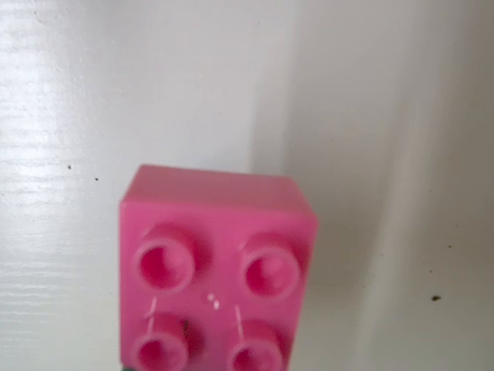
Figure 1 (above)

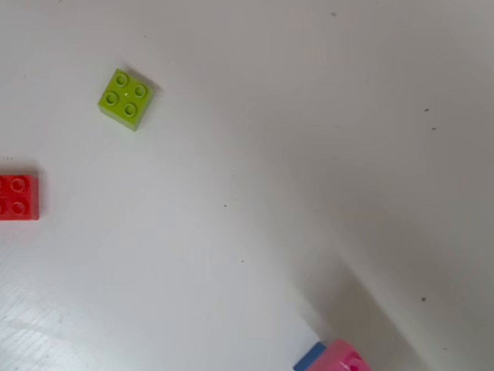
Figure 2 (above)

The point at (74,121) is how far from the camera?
Roughly 30.1 cm
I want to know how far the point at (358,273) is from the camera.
Roughly 35.7 cm
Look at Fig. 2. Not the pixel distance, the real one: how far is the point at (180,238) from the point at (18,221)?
Roughly 13.0 cm
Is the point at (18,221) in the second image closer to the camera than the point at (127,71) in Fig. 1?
No
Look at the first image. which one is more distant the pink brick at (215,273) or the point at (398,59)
The point at (398,59)
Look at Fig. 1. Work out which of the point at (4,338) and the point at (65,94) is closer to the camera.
The point at (65,94)
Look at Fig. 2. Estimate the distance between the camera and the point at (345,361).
Roughly 26.3 cm
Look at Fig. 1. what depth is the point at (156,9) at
Roughly 13.6 cm
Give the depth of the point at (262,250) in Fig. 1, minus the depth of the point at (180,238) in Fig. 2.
-24.3 cm
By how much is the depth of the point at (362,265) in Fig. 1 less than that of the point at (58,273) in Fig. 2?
9.9 cm
